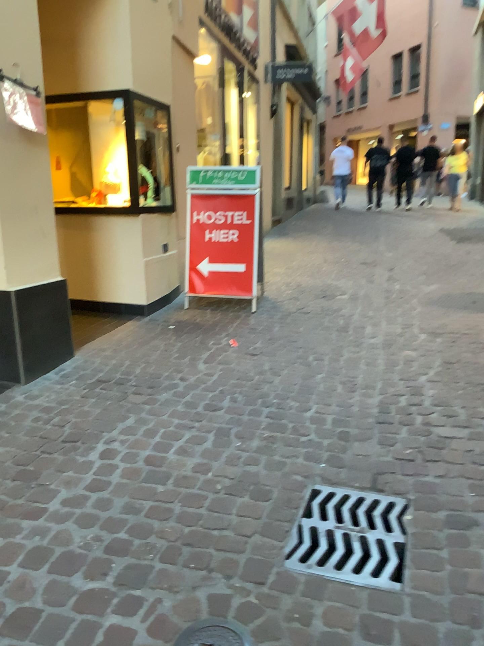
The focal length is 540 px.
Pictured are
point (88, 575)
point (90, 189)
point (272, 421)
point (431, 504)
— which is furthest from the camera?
point (90, 189)

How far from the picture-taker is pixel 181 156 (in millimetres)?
4652

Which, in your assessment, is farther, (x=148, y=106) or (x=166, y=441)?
(x=148, y=106)

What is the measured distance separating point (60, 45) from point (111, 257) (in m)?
1.65

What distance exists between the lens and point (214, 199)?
178 inches

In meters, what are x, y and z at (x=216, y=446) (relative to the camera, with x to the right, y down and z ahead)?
(-0.11, 0.57, 2.33)

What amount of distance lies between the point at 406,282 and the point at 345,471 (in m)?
3.16

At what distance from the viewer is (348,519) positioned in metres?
1.86

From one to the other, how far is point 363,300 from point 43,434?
9.49 feet

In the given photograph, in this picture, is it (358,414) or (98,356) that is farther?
(98,356)

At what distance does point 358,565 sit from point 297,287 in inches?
137

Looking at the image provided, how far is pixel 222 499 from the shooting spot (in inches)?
77.0

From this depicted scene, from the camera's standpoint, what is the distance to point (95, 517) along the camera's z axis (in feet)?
6.09

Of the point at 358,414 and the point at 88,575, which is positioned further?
the point at 358,414

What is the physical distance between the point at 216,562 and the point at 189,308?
2935mm

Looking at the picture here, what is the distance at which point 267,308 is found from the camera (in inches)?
173

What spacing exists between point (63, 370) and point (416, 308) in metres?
2.68

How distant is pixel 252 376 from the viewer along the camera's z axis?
3.06 meters

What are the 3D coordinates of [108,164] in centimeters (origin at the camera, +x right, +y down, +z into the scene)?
(-107, -123, 434)

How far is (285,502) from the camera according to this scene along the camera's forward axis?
1.96 meters

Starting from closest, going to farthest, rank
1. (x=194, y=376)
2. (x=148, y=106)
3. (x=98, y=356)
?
(x=194, y=376) → (x=98, y=356) → (x=148, y=106)

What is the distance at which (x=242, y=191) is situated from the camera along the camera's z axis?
4453 millimetres

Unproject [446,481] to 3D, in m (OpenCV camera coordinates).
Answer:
(0.78, 0.63, 2.04)
